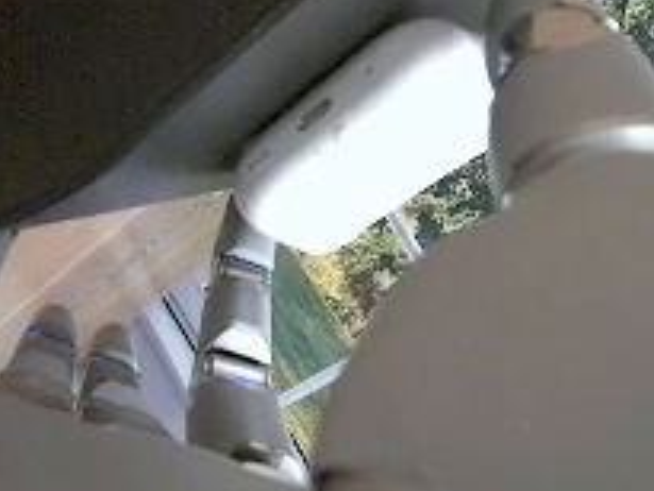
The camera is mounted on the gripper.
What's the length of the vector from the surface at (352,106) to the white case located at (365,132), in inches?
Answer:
0.2 inches
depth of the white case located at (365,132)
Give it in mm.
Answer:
142 millimetres
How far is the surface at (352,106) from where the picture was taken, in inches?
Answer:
5.5 inches
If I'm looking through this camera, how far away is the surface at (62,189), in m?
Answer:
0.114 metres
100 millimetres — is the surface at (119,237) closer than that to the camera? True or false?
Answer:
false
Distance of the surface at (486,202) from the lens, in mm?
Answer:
600 millimetres
